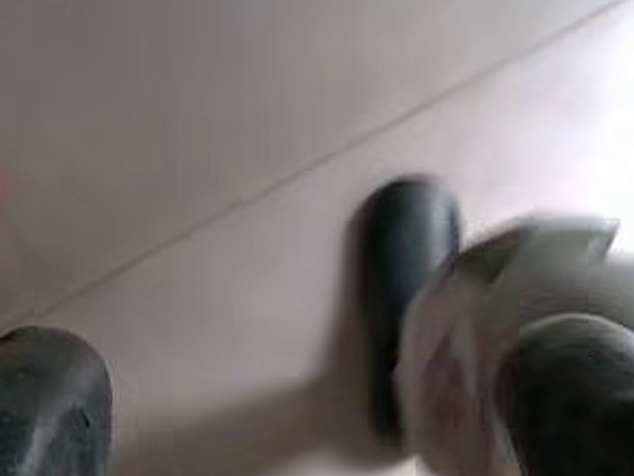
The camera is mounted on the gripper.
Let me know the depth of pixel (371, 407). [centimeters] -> 62.3
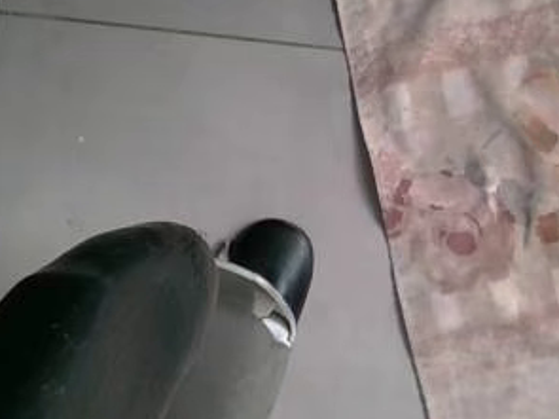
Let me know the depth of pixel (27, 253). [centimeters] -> 66.0
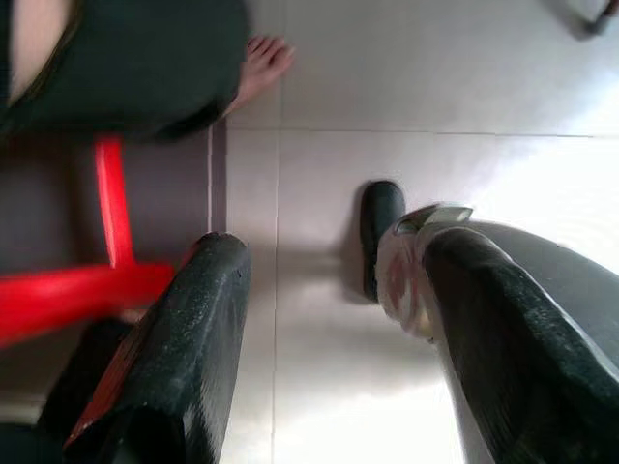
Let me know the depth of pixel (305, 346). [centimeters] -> 66.1
